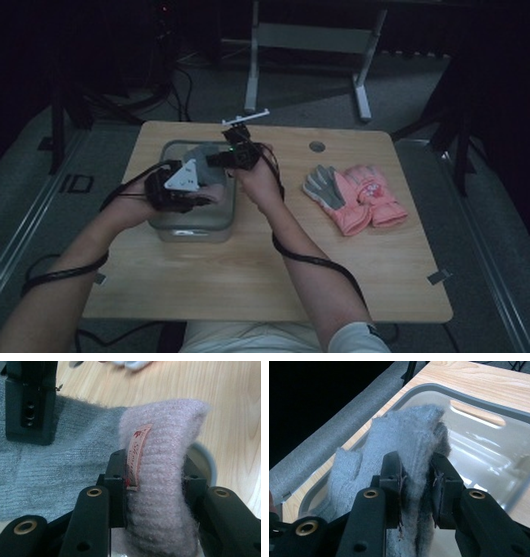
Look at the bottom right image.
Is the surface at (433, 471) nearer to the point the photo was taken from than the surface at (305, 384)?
yep

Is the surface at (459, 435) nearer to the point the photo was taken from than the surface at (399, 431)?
nope

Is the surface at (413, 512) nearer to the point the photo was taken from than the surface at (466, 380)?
yep

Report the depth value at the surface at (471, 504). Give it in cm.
It's about 6.6 centimeters away.

